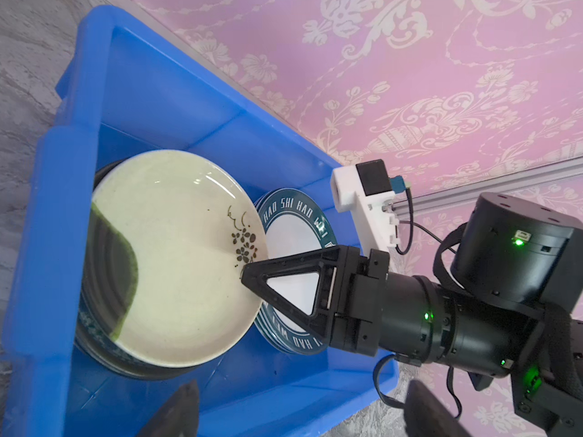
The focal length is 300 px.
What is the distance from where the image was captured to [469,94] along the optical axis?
45.7 centimetres

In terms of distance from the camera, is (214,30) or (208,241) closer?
(208,241)

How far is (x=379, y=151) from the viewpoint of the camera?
602 millimetres

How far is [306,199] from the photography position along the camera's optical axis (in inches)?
15.67

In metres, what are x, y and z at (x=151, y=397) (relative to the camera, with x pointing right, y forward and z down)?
(-0.105, 0.232, 0.126)

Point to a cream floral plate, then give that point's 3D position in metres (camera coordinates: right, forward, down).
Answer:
(177, 263), at (-0.087, 0.237, 0.032)

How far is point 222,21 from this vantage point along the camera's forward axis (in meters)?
0.342

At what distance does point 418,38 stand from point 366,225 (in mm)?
258

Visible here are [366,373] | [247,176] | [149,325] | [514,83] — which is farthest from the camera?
[514,83]

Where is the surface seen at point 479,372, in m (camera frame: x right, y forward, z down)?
(0.137, 0.214, 0.104)

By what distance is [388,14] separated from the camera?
1.105ft

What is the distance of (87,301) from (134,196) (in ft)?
0.234

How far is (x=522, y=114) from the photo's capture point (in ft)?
1.647

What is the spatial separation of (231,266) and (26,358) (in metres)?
0.161

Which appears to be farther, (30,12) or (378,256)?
(30,12)

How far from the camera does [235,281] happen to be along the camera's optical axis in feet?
0.879

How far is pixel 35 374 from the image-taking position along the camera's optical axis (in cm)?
11.4

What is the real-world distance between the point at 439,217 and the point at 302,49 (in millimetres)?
614
